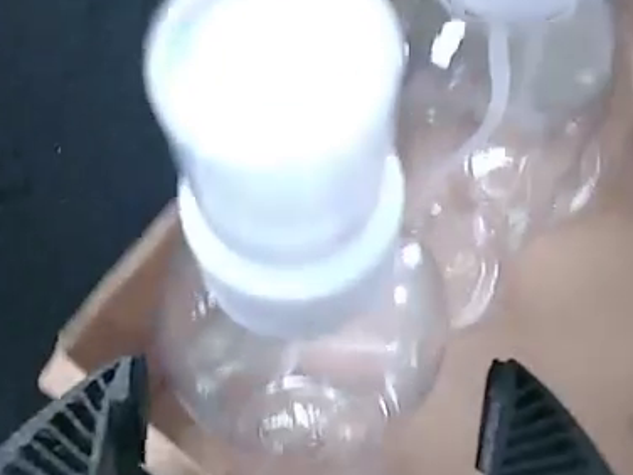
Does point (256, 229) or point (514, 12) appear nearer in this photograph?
point (256, 229)

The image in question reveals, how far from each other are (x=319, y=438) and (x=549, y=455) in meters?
0.032

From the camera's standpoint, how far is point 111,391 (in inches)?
4.11

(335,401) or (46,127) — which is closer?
(335,401)

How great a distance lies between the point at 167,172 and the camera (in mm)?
219

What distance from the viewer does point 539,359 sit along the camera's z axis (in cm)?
19.2

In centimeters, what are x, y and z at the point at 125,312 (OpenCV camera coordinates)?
(-4.0, 1.5, 15.5)

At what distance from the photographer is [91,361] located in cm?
14.9

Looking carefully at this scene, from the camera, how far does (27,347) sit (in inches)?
7.74

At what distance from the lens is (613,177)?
21.2 centimetres

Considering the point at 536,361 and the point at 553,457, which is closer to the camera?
the point at 553,457

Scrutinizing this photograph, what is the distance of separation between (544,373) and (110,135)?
5.41 inches

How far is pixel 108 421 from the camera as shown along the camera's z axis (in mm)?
99

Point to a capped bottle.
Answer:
[292, 248]

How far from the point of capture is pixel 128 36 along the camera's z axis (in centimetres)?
24.2

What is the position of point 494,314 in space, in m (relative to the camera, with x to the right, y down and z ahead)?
(0.044, 0.019, 0.197)

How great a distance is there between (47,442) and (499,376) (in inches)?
2.77
